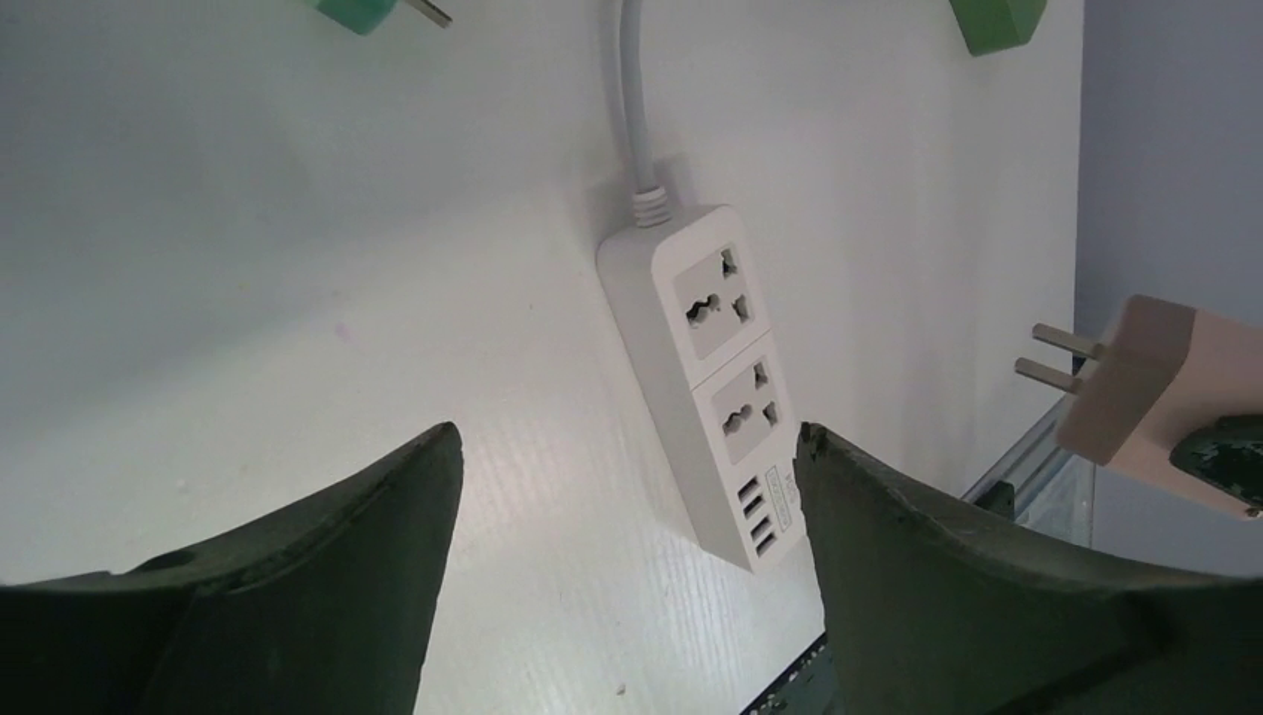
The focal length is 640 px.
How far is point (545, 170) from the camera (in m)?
0.219
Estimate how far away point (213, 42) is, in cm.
15.8
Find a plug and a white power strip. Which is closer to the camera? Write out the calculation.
Plug: pixel (1168, 376), depth: about 14.5 cm
White power strip: pixel (672, 267), depth: about 22.1 cm
Depths: 14.5 < 22.1
Closer: plug
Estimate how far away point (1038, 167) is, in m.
0.469
